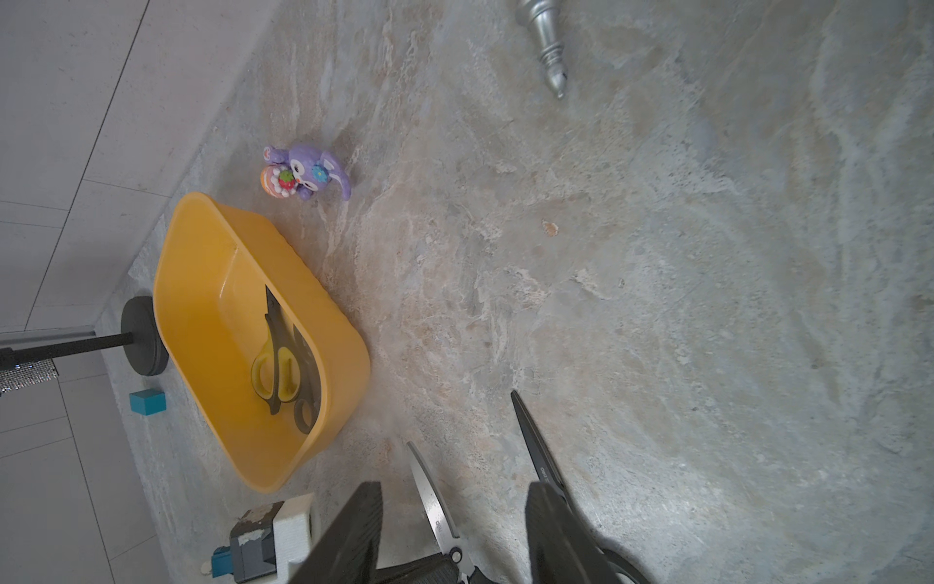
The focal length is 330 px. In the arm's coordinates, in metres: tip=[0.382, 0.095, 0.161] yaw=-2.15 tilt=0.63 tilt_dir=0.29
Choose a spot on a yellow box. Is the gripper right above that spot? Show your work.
Yellow box: pixel (228, 256)
Spot straight below the gripper: (560, 372)
Gap right in the image: about -0.356 m
Gap up in the image: about 0.082 m
Image right, in the arm's axes = (cos(yaw), sin(yaw)) = (cos(-2.15), sin(-2.15)) = (-0.547, -0.837)
Image up, in the arm's axes = (-sin(yaw), cos(yaw)) = (0.837, -0.547)
Move = gap right * image right + gap up * image up = -0.356 * (-0.547, -0.837) + 0.082 * (0.837, -0.547) = (0.263, 0.253) m
Target = tip + move = (0.382, 0.095) + (0.263, 0.253) = (0.645, 0.348) m
Length of the move = sqrt(0.263^2 + 0.253^2) = 0.365 m
Lined up (within 0.02 m)? 0.365 >= 0.02, so no
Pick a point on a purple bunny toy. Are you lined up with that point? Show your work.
Purple bunny toy: pixel (313, 165)
Spot straight below the gripper: (560, 372)
Gap right in the image: about -0.196 m
Gap up in the image: about 0.147 m
Image right, in the arm's axes = (cos(yaw), sin(yaw)) = (cos(-2.15), sin(-2.15)) = (-0.547, -0.837)
Image up, in the arm's axes = (-sin(yaw), cos(yaw)) = (0.837, -0.547)
Move = gap right * image right + gap up * image up = -0.196 * (-0.547, -0.837) + 0.147 * (0.837, -0.547) = (0.230, 0.084) m
Target = tip + move = (0.382, 0.095) + (0.230, 0.084) = (0.612, 0.179) m
Length of the move = sqrt(0.230^2 + 0.084^2) = 0.245 m
Lined up (within 0.02 m)? 0.245 >= 0.02, so no
